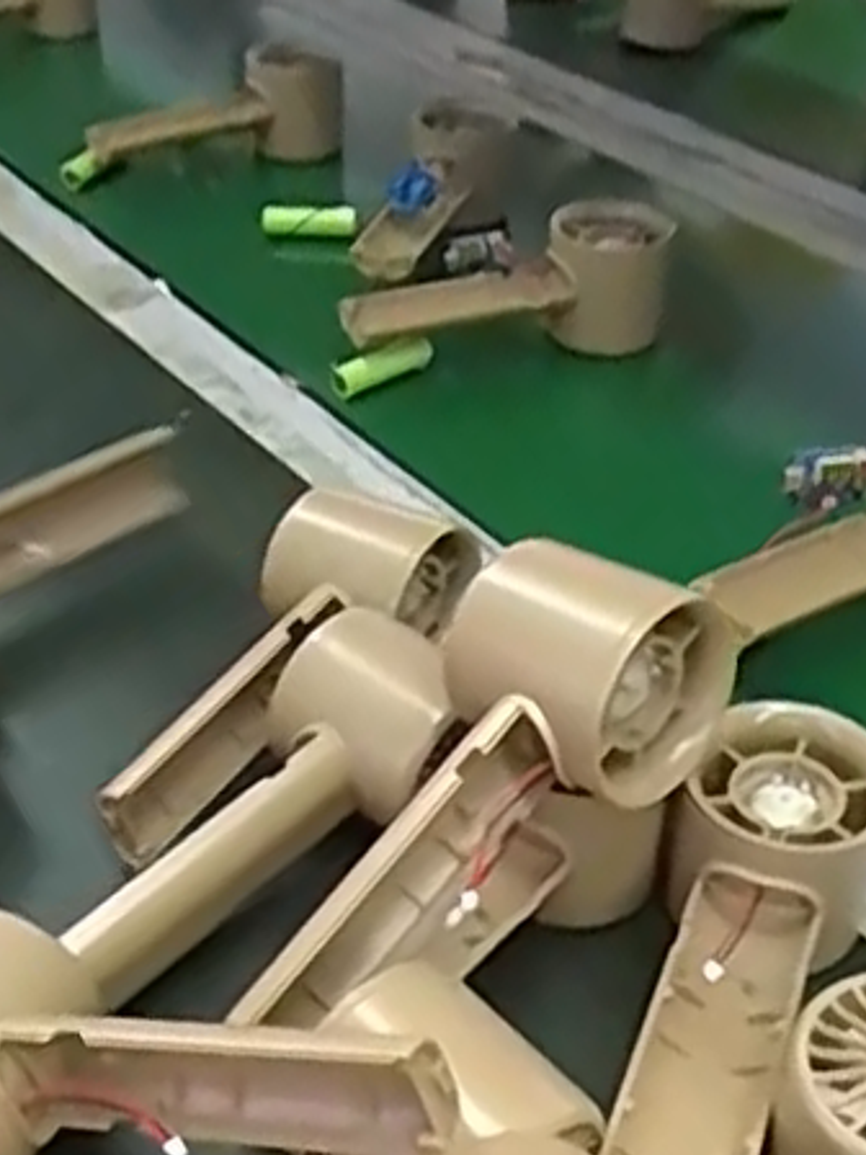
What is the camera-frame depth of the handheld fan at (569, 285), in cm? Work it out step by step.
Edges: (341, 299), (664, 308)
Real size across the line of sight ≈ 15.0 cm
Apparent size = sqrt((664 - 341)^2 + (308 - 299)^2) = 323 px
Focal length ≈ 1490 px
Distance = focal length * real size / apparent size = 1490 * 15.0 / 323 = 69.2 cm
